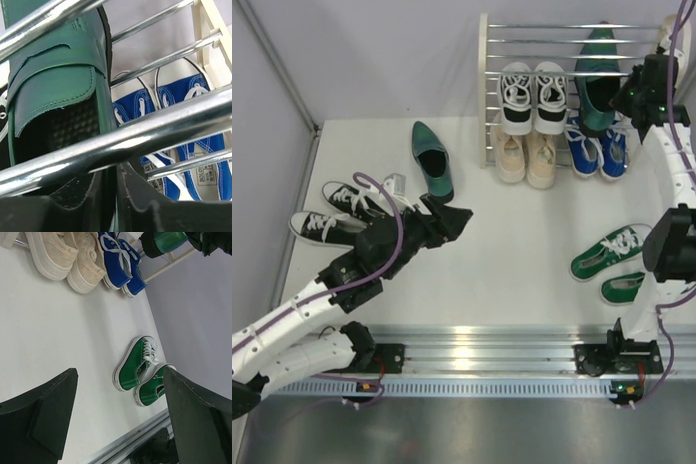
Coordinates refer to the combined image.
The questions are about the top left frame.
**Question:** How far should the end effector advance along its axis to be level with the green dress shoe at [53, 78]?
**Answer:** Roughly 3.0 centimeters ahead of the tips.

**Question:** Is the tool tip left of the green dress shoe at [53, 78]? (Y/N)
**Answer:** N.

